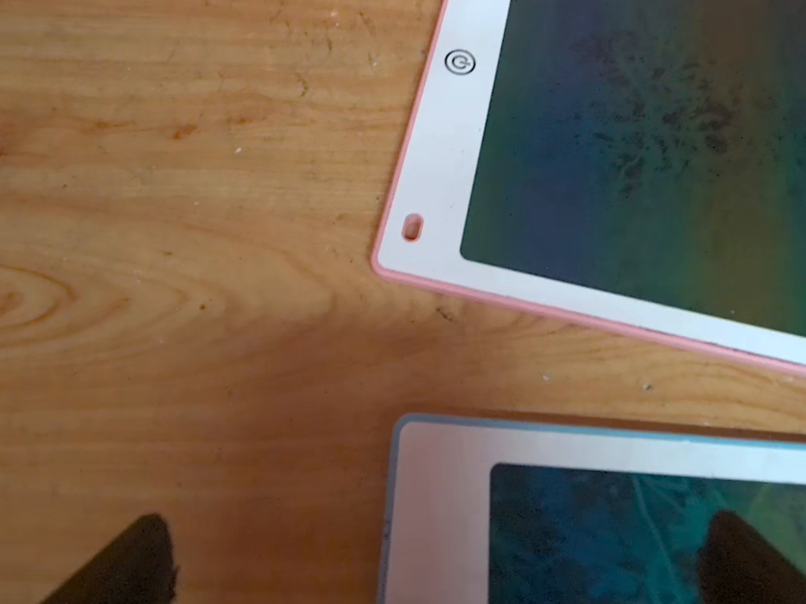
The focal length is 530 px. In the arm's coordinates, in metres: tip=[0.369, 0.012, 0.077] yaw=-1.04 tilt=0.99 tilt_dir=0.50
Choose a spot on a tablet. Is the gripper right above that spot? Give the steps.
Tablet: at (781, 169)
Where the gripper would land: (423, 551)
Offset right in the picture ~ 0.139 m
Offset up in the picture ~ 0.122 m
Picture right, in the arm's axes = (cos(yaw), sin(yaw)) = (cos(-1.04), sin(-1.04)) = (0.506, -0.862)
Picture up, in the arm's axes = (-sin(yaw), cos(yaw)) = (0.862, 0.506)
Move = offset right * picture right + offset up * picture up = 0.139 * (0.506, -0.862) + 0.122 * (0.862, 0.506) = (0.175, -0.058) m
New position = tip + move = (0.369, 0.012) + (0.175, -0.058) = (0.544, -0.046) m
Length of the move = sqrt(0.175**2 + (-0.058)**2) = 0.184 m
Lined up (within 0.02 m)? 0.184 >= 0.02, so no
